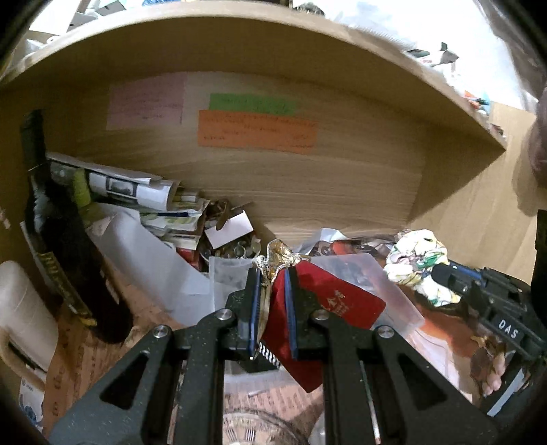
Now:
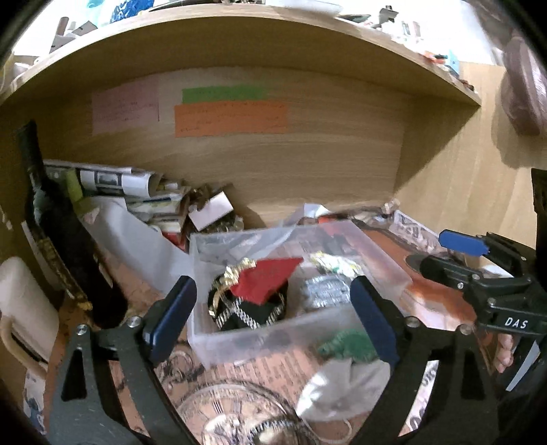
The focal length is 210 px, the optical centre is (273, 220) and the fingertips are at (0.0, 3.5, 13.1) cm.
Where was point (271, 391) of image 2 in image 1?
[285, 421]
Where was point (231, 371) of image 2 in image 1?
[245, 400]
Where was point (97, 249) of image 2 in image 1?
[104, 264]
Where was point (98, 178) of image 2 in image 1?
[110, 184]
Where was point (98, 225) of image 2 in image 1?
[107, 237]
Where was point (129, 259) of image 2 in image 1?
[138, 277]
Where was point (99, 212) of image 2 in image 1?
[110, 223]
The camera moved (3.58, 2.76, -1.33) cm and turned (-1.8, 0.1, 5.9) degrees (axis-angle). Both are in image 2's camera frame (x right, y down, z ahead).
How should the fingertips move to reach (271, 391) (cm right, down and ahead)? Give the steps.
Match in image 1: (285, 421)
Lens distortion: too large to triangulate
Depth by eye ≈ 16.5 cm
Right of the camera ≈ -0.1 cm
Down from the camera ≈ 17.8 cm
From the fingertips = (right, down, depth) − fingertips = (-0.1, 17.8, 16.5) − (0.0, 3.5, 13.1) = (-0.1, 14.3, 3.4) cm
If I closed now, would that point be between the fingertips? no
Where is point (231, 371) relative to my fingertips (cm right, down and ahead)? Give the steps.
Match in image 1: (245, 400)
Lens distortion: too large to triangulate
Depth by eye ≈ 18.6 cm
Right of the camera ≈ -4.6 cm
Down from the camera ≈ 16.7 cm
From the fingertips = (right, down, depth) − fingertips = (-4.6, 16.7, 18.6) − (0.0, 3.5, 13.1) = (-4.6, 13.2, 5.5) cm
If I closed now, would that point be between the fingertips? no
